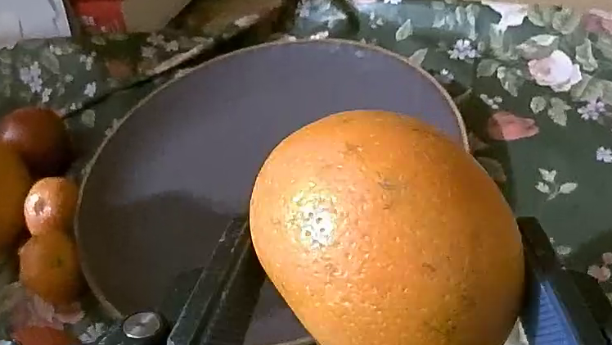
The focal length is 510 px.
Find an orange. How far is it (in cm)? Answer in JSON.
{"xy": [384, 235], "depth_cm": 8.2}
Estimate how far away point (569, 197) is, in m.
0.220
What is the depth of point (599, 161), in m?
0.231
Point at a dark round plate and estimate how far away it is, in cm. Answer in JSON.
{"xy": [175, 173], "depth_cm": 25.2}
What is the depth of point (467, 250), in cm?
8.2
